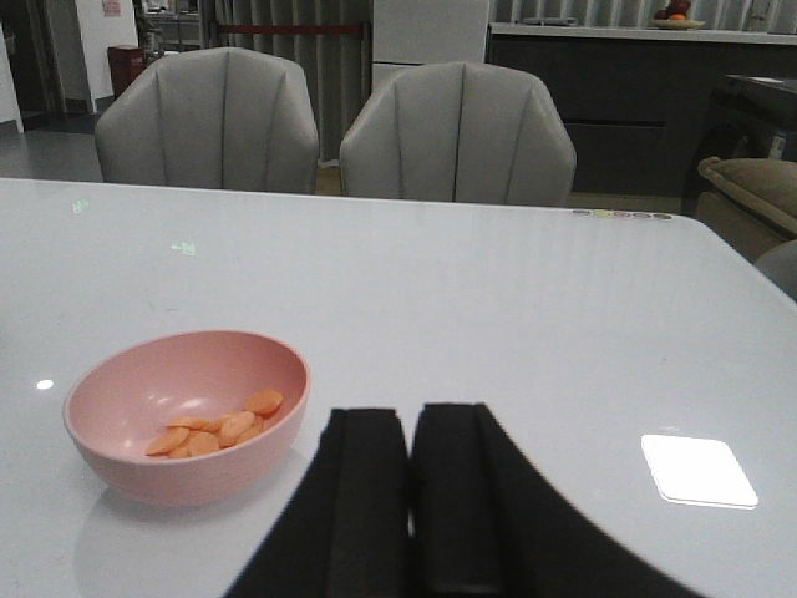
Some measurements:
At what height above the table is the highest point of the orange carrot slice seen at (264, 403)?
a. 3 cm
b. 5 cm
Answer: a.
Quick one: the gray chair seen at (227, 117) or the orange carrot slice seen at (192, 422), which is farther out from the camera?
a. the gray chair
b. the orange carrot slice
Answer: a.
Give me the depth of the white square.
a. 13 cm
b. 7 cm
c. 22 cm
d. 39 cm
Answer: d.
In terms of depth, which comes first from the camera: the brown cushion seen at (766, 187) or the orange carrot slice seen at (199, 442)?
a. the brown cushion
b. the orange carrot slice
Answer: b.
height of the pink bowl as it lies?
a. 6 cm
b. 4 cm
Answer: a.
